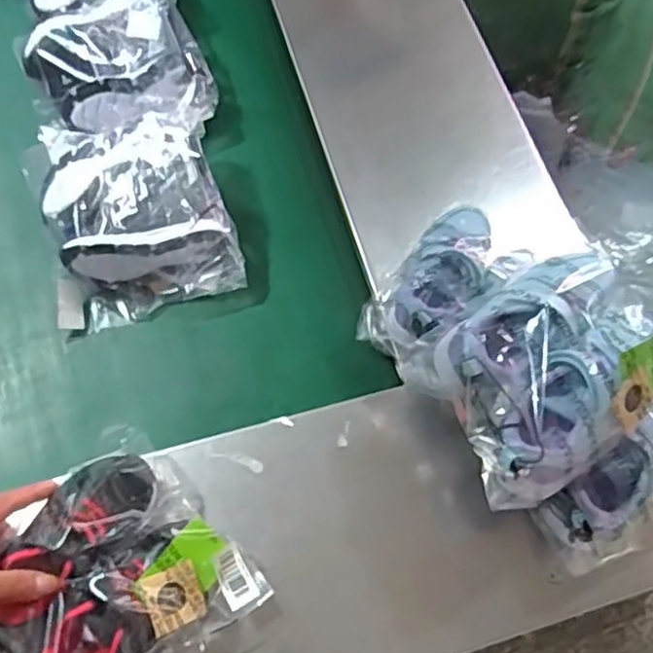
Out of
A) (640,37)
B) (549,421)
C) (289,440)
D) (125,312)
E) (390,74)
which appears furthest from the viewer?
(390,74)

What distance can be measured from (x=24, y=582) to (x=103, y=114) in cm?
51.7

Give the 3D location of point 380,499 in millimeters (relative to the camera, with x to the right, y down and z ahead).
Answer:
(50, 158, 650)

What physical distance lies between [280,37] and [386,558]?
0.645m

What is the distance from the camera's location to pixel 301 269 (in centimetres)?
79.7

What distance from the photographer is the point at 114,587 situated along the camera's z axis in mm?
542

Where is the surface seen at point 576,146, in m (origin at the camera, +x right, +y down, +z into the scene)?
(0.463, -0.333, 1.315)

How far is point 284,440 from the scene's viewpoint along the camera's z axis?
680mm

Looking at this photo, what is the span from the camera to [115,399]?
71.5 cm

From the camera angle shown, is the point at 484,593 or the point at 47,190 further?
the point at 47,190

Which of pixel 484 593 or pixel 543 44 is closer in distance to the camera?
pixel 484 593

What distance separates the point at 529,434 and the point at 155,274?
1.381ft

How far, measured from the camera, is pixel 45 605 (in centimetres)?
54.9

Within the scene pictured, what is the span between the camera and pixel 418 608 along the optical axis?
2.000 ft

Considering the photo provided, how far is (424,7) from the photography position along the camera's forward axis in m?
1.188

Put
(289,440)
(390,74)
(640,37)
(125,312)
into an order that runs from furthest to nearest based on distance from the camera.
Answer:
(390,74) → (640,37) → (125,312) → (289,440)

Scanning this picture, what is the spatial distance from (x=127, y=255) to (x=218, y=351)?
13.4 centimetres

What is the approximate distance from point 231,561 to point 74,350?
28.3 centimetres

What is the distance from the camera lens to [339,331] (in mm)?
749

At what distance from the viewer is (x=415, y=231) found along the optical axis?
0.821m

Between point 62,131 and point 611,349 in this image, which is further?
point 62,131

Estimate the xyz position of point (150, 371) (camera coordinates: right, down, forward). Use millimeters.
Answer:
(-180, 46, 734)

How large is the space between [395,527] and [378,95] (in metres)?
0.967
